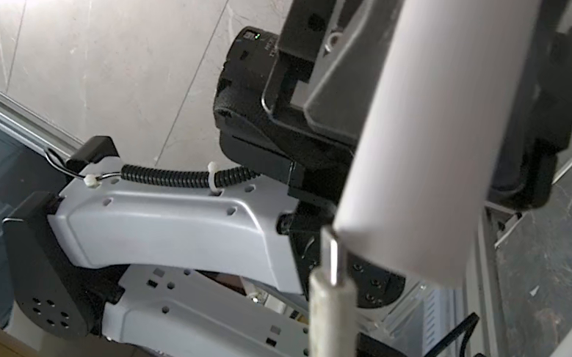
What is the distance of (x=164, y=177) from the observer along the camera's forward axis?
341 mm

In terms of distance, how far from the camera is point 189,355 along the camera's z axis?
42.6 centimetres

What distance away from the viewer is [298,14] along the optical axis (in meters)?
0.170

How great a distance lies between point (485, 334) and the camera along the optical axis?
0.526 m

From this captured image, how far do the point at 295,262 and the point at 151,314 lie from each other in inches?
6.69

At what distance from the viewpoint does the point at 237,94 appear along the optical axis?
25.2 centimetres

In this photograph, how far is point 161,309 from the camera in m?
0.416

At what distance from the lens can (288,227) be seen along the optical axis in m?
0.289

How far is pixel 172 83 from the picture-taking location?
0.679 meters

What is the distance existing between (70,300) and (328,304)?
35.9 centimetres

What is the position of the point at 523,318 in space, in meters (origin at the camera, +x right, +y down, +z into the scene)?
(0.235, 0.126, 0.483)

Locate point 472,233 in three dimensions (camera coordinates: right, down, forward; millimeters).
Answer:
(32, 8, 82)

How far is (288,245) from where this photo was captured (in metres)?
0.290

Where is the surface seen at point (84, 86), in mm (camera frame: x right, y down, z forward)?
(-281, -127, 720)

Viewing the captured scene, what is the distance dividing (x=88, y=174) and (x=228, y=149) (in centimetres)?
13.6

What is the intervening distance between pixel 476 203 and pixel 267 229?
0.712 feet
